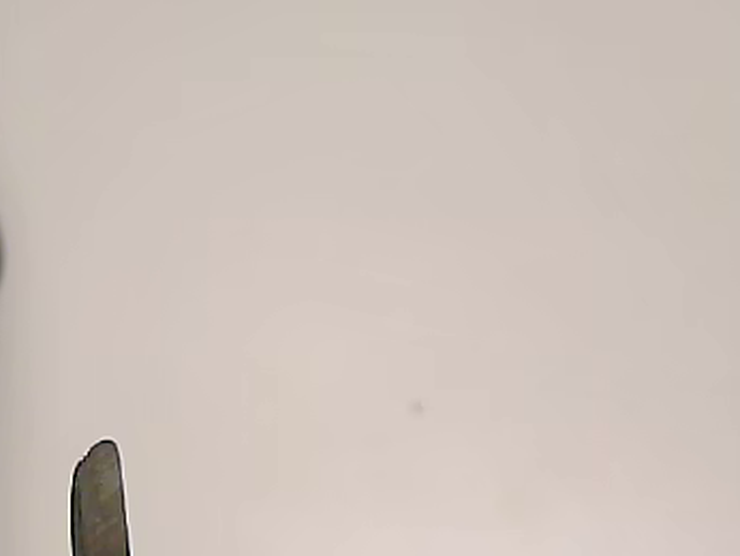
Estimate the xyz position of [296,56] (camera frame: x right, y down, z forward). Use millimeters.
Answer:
(-17, -53, 349)

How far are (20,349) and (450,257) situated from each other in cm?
9.7

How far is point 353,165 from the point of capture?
1.092 ft

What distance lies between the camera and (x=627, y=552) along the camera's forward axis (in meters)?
0.285

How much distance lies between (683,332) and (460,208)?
5.6 centimetres

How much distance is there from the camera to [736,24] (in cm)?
34.1

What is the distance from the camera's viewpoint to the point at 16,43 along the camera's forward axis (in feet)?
1.189

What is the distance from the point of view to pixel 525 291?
31.4cm

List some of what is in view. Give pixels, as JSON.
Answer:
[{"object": "thin dark blade", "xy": [101, 522]}]

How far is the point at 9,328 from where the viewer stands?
0.324 metres

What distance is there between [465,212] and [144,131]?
0.079m

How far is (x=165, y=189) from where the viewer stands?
0.336 m

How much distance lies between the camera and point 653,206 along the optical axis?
0.320m

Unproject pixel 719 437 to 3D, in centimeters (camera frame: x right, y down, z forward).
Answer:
(7.1, 3.2, 29.3)

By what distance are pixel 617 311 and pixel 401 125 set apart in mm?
67
